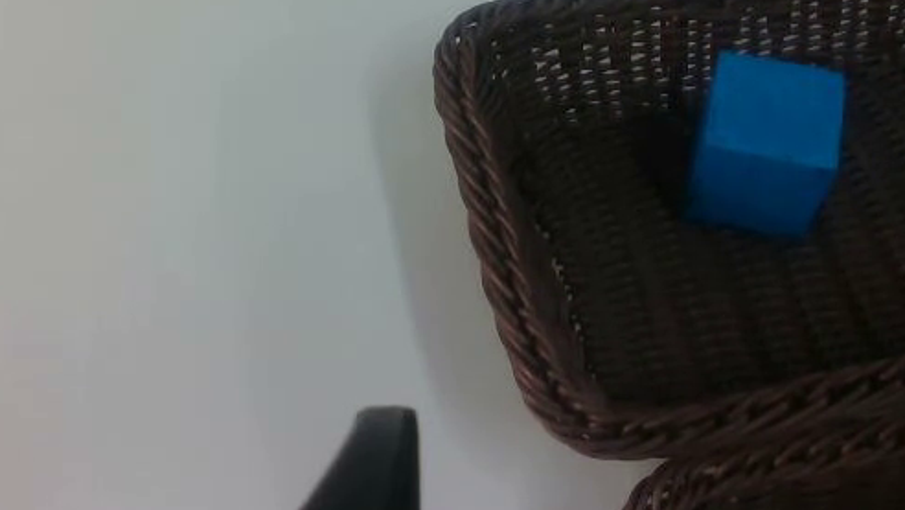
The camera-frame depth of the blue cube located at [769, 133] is 426 millimetres.
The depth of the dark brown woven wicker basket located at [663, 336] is 440 millimetres.
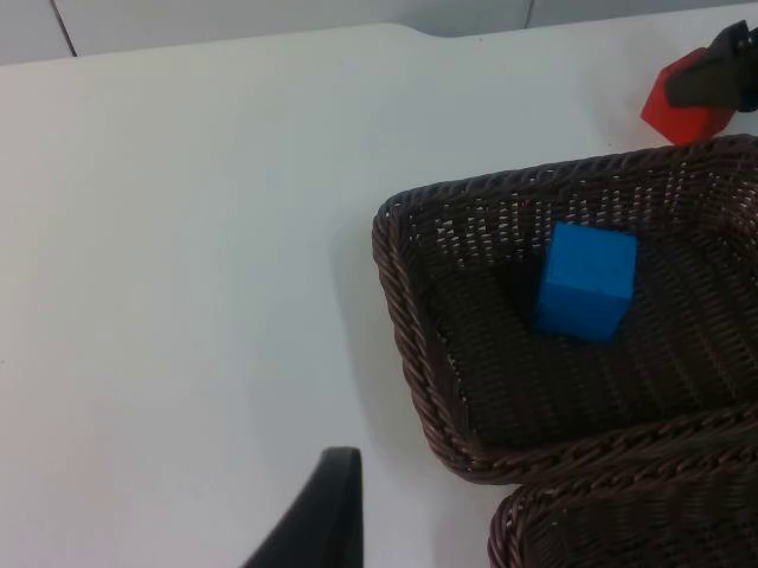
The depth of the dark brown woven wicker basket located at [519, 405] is 440 millimetres.
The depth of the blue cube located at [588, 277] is 425 millimetres.
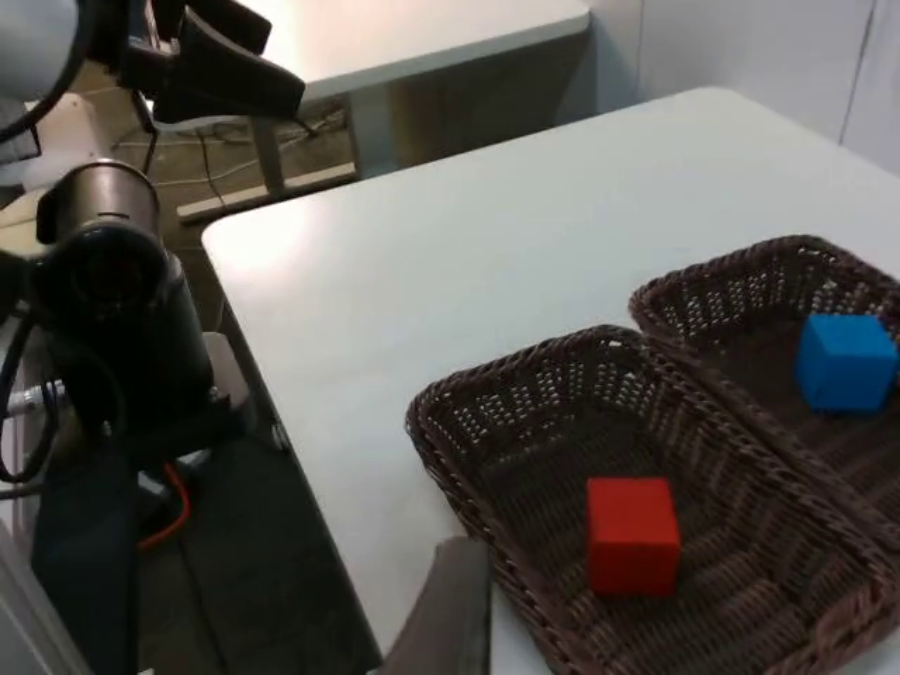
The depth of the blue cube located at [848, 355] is 593 millimetres.
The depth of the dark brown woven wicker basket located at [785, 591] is 517 millimetres.
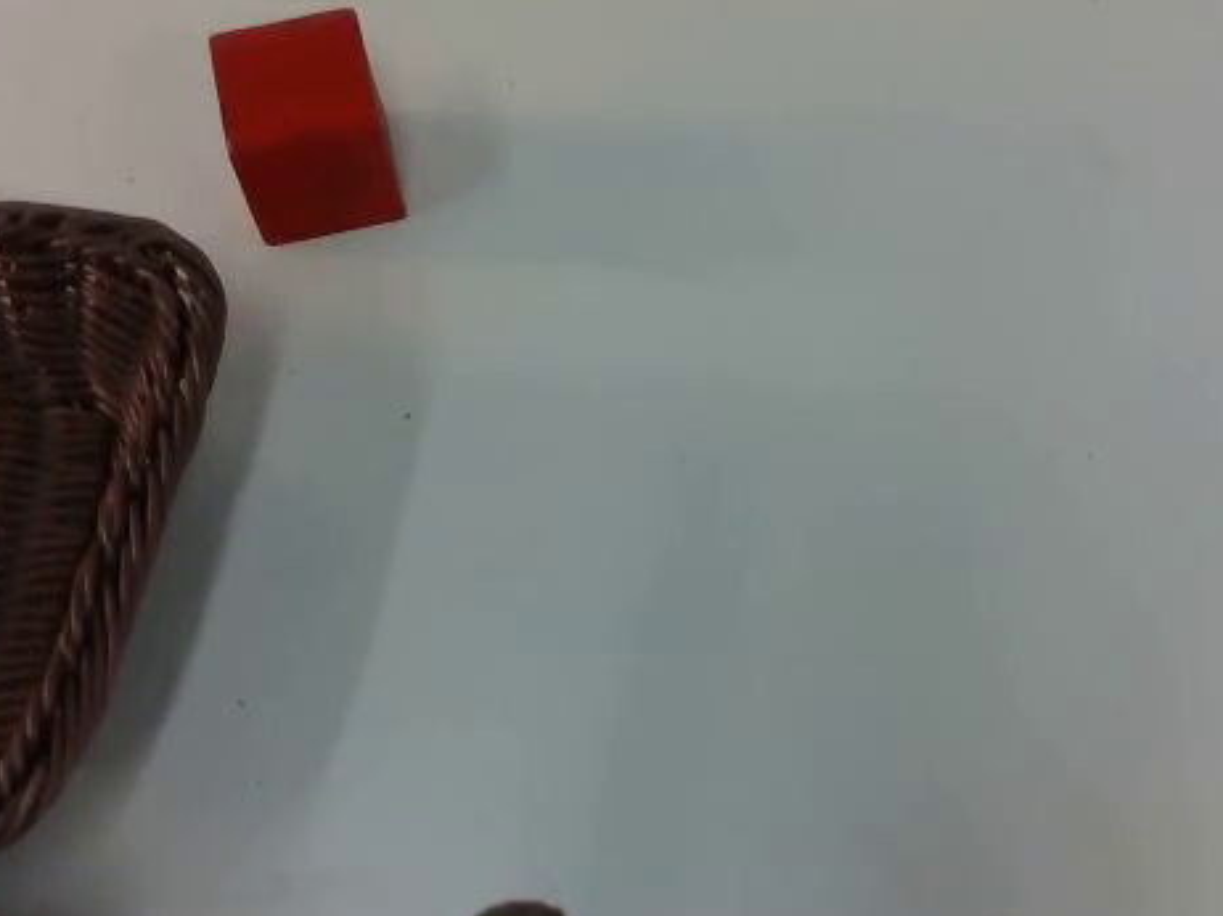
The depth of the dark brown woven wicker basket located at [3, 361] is 501 millimetres.
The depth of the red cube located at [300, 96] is 512 millimetres.
